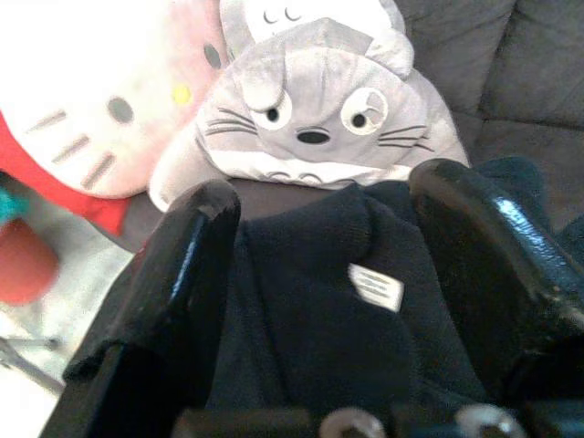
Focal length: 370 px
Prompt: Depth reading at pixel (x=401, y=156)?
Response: 46.6 cm.

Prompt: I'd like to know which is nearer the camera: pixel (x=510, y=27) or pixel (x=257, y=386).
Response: Pixel (x=257, y=386).

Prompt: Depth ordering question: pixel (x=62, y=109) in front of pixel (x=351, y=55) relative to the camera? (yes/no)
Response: No.

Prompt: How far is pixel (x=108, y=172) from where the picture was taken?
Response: 58.5 cm.

